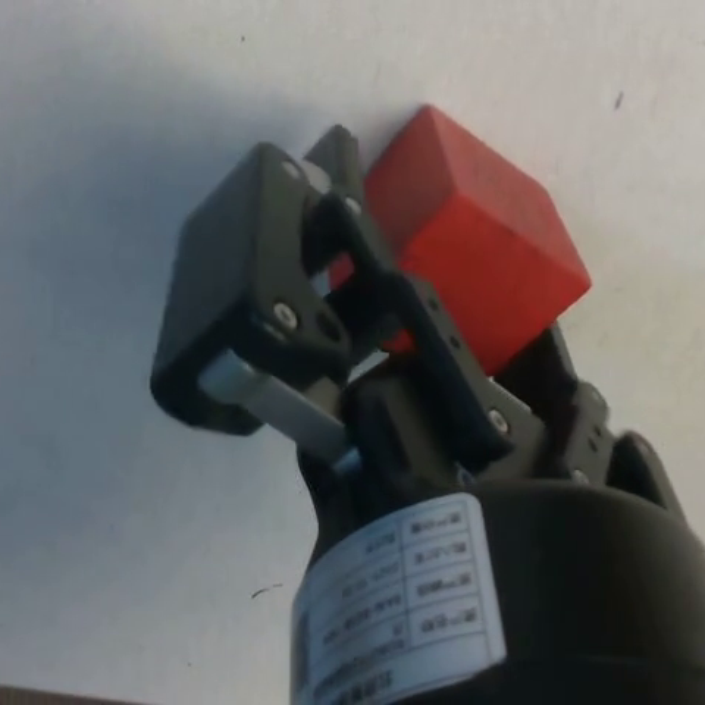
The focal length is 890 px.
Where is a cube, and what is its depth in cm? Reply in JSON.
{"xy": [473, 241], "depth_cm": 22.2}
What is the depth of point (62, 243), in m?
0.277
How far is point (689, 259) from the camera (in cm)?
29.3
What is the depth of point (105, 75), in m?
0.244
